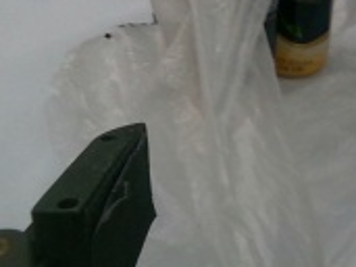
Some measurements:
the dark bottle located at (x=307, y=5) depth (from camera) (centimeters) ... 29.5
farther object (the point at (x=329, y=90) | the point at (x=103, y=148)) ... point at (x=329, y=90)
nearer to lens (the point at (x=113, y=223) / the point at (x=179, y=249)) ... point at (x=113, y=223)
